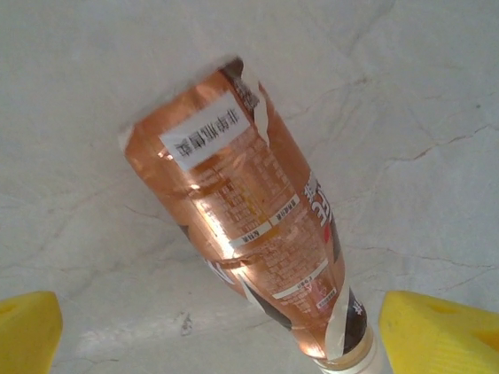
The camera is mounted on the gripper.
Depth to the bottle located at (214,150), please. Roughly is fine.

11 cm

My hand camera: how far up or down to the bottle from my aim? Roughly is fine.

3 cm up

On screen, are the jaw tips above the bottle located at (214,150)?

no

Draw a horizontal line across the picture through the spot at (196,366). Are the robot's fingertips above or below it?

above

